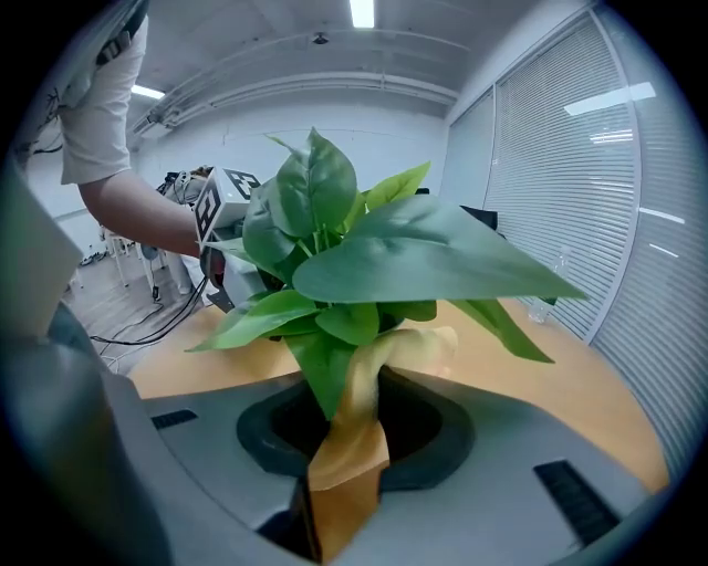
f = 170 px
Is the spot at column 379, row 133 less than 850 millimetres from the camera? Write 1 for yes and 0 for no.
0
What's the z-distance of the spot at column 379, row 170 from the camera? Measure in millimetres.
2194 millimetres.
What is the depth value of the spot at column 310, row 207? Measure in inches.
3.7 inches.
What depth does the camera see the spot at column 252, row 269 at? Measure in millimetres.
120 millimetres.
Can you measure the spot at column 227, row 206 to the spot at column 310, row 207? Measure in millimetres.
88 millimetres.
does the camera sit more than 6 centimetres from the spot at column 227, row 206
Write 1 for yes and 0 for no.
1
